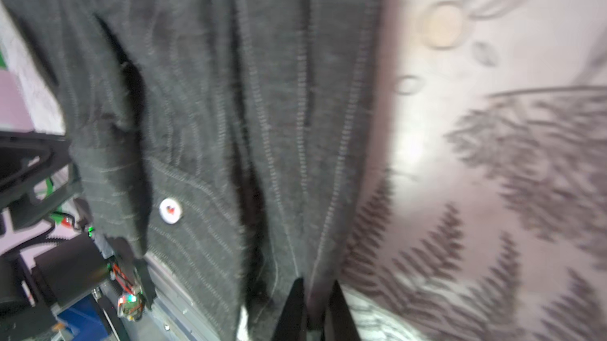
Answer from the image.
Tell me the distance from the viewpoint to the button seen at x=170, y=210. Answer: I'd estimate 4.8 inches.
What's the sideways correction so the jaws line up with the button seen at x=170, y=210? Answer: My estimate is 2.5 inches left.
